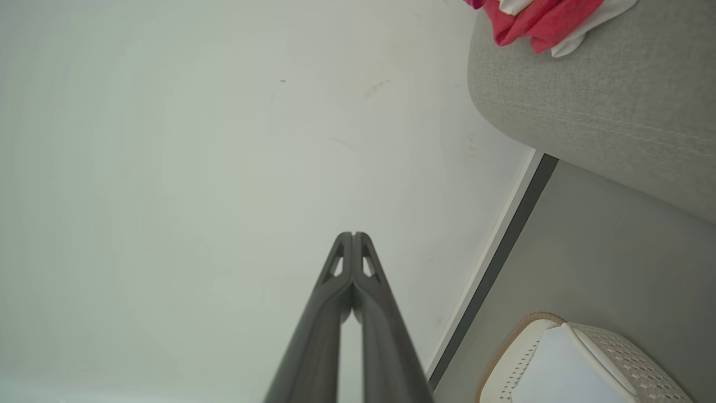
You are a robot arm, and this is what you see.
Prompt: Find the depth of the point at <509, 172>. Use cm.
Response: The camera is 61 centimeters from the point at <509, 172>.

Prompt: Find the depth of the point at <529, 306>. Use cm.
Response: The camera is 60 centimeters from the point at <529, 306>.

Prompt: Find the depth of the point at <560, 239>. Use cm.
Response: The camera is 56 centimeters from the point at <560, 239>.

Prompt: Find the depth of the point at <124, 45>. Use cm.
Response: The camera is 45 centimeters from the point at <124, 45>.

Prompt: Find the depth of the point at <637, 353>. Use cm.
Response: The camera is 36 centimeters from the point at <637, 353>.

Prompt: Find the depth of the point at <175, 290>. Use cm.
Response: The camera is 65 centimeters from the point at <175, 290>.

